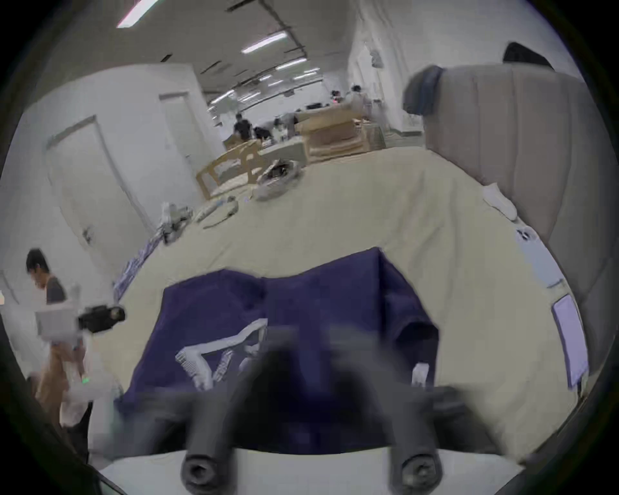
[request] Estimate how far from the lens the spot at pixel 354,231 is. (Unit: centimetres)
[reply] The spot at pixel 354,231 sits about 40.5cm away.
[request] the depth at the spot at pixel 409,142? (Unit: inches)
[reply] Estimated at 95.7in.
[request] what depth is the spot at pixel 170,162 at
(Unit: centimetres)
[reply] Close to 208.6cm.
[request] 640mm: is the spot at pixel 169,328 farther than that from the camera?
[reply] No.
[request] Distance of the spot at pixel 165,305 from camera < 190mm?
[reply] No.
